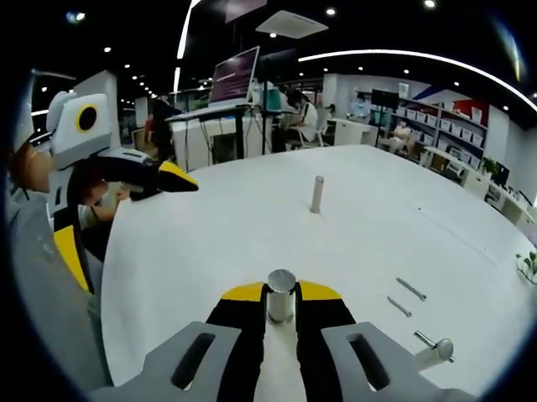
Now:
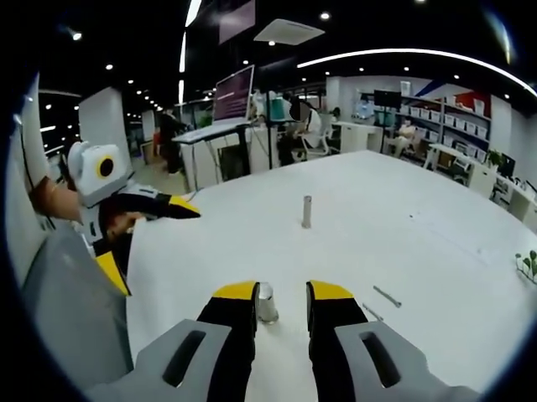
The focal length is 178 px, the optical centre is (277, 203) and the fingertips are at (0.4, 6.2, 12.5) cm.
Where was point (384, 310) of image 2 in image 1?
[409, 303]
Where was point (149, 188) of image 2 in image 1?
[136, 152]
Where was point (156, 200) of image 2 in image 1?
[143, 166]
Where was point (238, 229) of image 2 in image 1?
[237, 211]
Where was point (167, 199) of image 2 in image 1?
[157, 165]
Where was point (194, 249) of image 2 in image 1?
[184, 232]
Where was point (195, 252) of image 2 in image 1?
[185, 234]
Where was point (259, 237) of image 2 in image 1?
[262, 221]
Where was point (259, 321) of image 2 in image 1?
[269, 322]
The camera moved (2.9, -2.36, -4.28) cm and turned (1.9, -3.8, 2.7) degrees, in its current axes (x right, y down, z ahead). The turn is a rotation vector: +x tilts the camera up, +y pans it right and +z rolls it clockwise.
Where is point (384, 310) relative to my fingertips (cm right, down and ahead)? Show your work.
Same point in image 1: (409, 303)
Lens distortion: too large to triangulate
Depth ≈ 16.8 cm
Right of the camera ≈ 13.7 cm
Down from the camera ≈ 13.7 cm
Offset = (right, down, depth) - fingertips = (13.7, 13.7, 16.8) - (0.4, 6.2, 12.5) = (13.3, 7.5, 4.3) cm
Between the fingers? no
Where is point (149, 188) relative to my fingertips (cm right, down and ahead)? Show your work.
Same point in image 1: (136, 152)
Lens distortion: too large to triangulate
Depth ≈ 20.7 cm
Right of the camera ≈ -18.4 cm
Down from the camera ≈ -2.2 cm
Offset = (right, down, depth) - fingertips = (-18.4, -2.2, 20.7) - (0.4, 6.2, 12.5) = (-18.8, -8.4, 8.2) cm
Between the fingers? no
